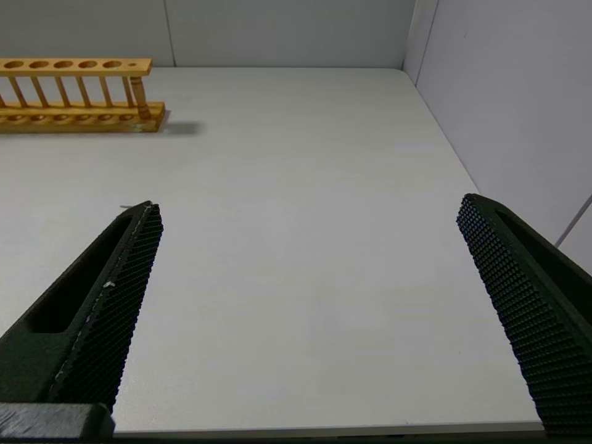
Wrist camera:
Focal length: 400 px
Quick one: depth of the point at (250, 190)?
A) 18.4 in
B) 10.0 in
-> A
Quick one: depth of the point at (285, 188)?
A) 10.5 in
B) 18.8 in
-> B
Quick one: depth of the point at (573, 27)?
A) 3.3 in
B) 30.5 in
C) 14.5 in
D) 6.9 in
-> C
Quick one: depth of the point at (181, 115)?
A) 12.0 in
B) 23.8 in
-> B
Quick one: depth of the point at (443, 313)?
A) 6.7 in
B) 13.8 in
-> B
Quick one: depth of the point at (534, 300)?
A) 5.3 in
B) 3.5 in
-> B
